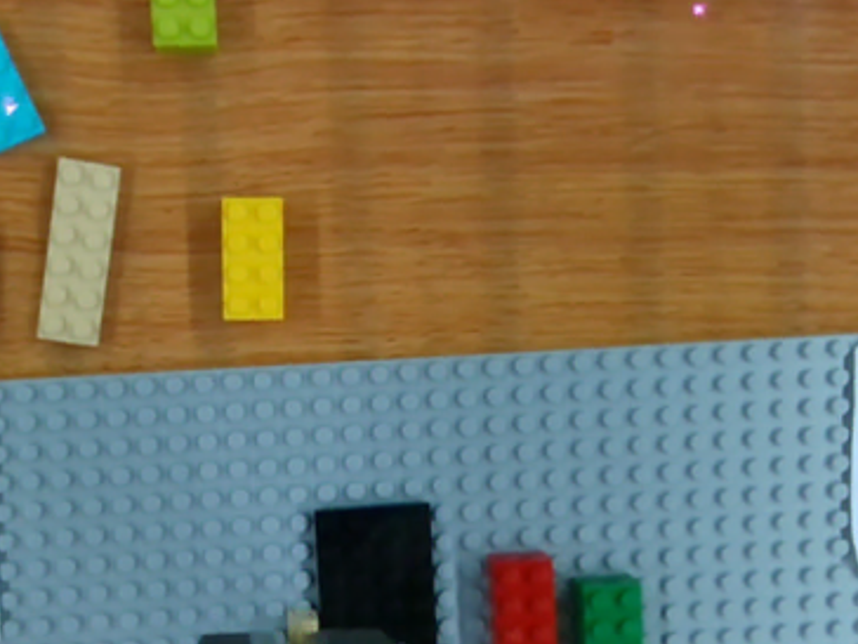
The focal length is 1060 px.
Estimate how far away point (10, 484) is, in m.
0.288
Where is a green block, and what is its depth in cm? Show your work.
Pixel: (611, 631)
Opposite edges: (575, 637), (641, 635)
Apparent span = √((641 − 575)² + (637 − 635)²) = 66 px
Physical span ≈ 1.7 cm
Depth = focal length × physical span / apparent span = 1060 × 1.7 / 66 = 27.3 cm
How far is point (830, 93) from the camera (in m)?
0.292
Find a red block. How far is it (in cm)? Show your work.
Pixel: (522, 621)
Opposite edges: (490, 625), (558, 620)
Apparent span = √((558 − 490)² + (625 − 620)²) = 68 px
Physical span ≈ 1.8 cm
Depth = focal length × physical span / apparent span = 1060 × 1.8 / 68 = 28.1 cm
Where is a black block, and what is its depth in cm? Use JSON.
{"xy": [378, 579], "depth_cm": 28.8}
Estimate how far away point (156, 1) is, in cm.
27.0
